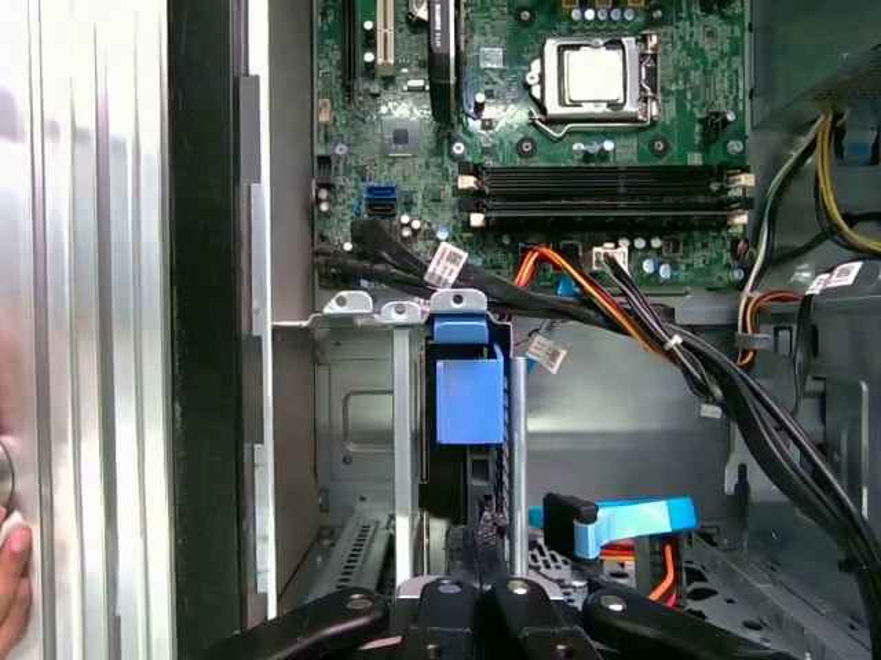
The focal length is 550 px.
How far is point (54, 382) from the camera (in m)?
0.334
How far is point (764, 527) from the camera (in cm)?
29.9
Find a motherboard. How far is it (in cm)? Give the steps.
Position in the image: (493, 127)
Edge pixels: (317, 145), (746, 145)
Span in the image = 746 - 317 = 429 px
Physical span: about 24.3 cm
Depth = focal length * physical span / span in the image = 550 * 24.3 / 429 = 31.2 cm
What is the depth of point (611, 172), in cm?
30.2
